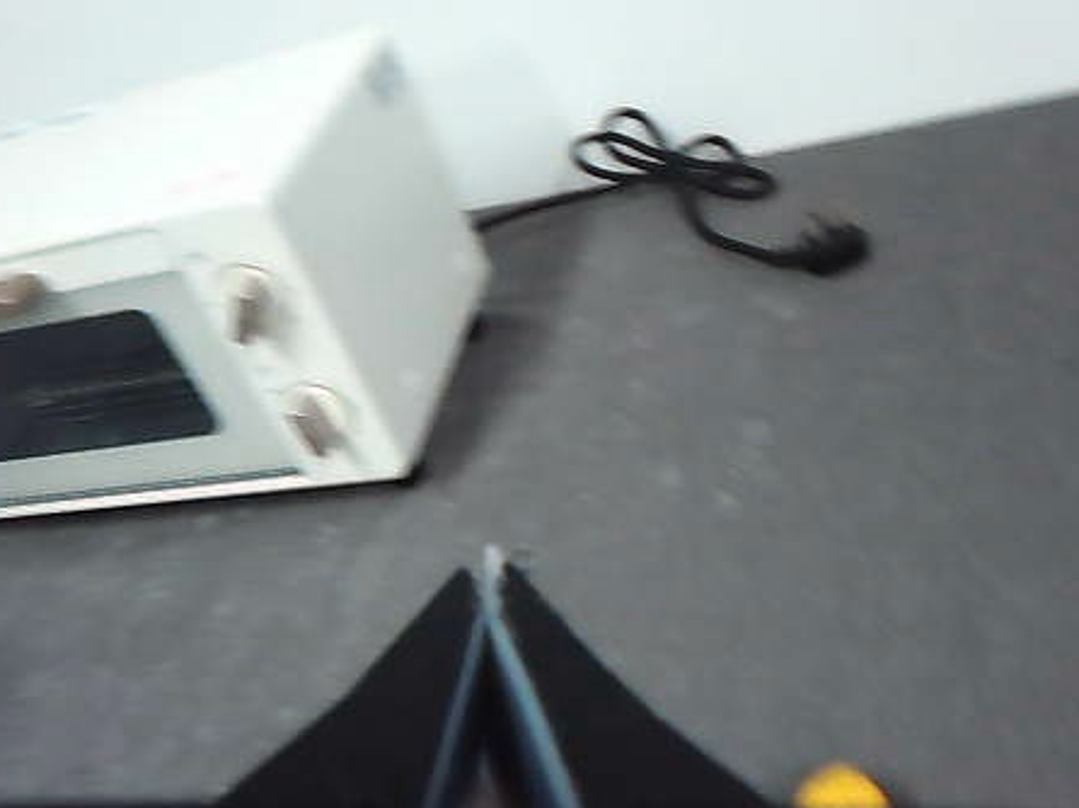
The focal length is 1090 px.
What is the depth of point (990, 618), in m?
0.435
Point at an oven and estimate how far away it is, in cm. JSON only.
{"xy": [136, 291], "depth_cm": 54.9}
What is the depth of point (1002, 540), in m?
0.462
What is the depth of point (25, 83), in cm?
90.0
